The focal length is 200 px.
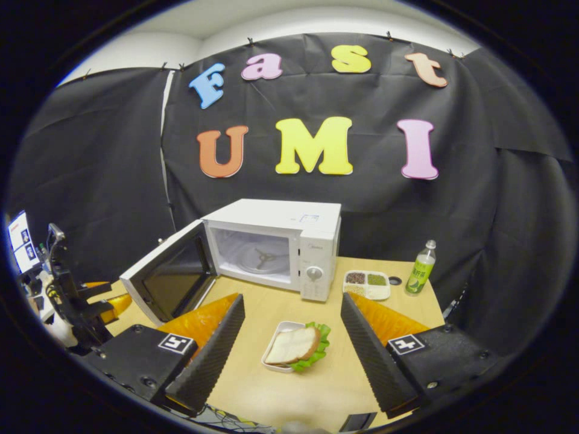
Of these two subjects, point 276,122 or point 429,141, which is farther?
point 276,122

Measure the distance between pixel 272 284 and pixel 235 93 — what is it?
1.042 meters

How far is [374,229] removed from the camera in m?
0.809

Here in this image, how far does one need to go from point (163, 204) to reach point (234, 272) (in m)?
0.631

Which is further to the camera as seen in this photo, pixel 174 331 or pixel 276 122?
pixel 276 122

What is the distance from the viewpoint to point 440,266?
71.7cm

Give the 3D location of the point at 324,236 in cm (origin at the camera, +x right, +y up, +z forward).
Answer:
(8.1, -5.2, 44.5)

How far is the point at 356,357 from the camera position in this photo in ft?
0.983

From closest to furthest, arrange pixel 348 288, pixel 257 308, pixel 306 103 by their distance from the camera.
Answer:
pixel 257 308, pixel 348 288, pixel 306 103

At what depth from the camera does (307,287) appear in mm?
498

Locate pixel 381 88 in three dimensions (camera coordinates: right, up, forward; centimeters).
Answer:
(41.9, 67.4, 62.3)

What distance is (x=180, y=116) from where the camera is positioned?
80.6 cm

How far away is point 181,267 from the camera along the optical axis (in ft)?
1.458

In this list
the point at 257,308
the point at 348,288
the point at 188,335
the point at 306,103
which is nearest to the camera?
the point at 188,335

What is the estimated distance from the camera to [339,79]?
2.205ft

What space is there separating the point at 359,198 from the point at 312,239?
45.9 cm

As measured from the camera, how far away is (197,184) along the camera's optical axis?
95.1 centimetres

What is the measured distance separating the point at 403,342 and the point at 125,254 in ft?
4.301

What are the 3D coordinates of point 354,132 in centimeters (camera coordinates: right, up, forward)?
(28.6, 42.0, 74.4)

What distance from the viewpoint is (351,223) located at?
844 mm

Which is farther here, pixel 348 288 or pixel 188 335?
pixel 348 288

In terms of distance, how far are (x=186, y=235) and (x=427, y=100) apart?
1.128 m

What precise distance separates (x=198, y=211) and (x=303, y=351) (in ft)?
3.087
